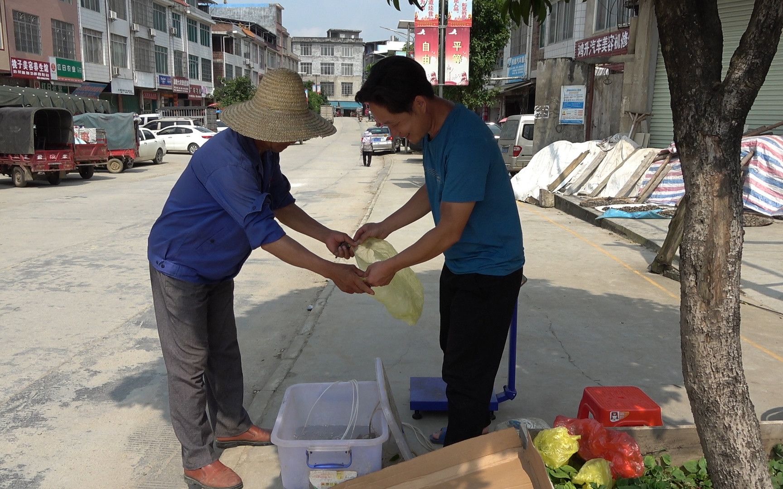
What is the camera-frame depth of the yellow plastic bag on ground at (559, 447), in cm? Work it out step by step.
Opposite edges: (533, 444), (579, 444)
True span parallel to the image plane ≈ 19.1 cm
Span in the image = 579 − 533 = 46 px
Focal length ≈ 630 px
Distance from the camera = focal length × true span / span in the image = 630 × 19.1 / 46 = 261.6 cm
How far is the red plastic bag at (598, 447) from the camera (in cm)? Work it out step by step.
Opposite edges: (555, 417), (644, 471)
True span parallel to the image plane ≈ 43.8 cm
Span in the image = √((644 − 555)² + (471 − 417)²) = 104 px
Distance from the camera = focal length × true span / span in the image = 630 × 43.8 / 104 = 265.3 cm
